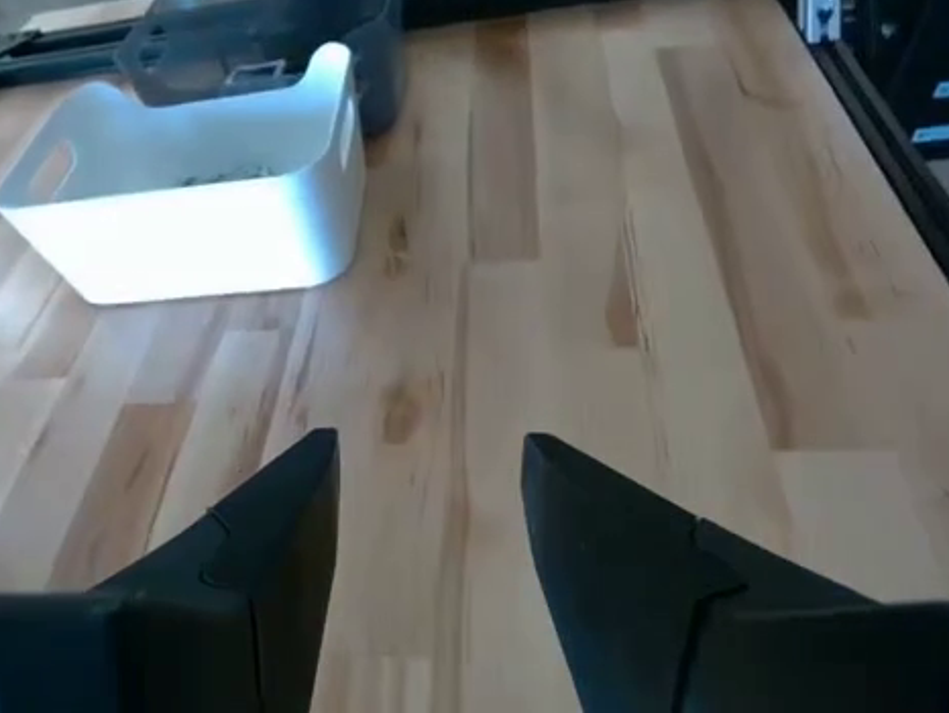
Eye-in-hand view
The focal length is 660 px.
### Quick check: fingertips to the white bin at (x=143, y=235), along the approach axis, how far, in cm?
That'd be 26.6 cm.

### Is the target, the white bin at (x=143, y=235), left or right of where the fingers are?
Left.

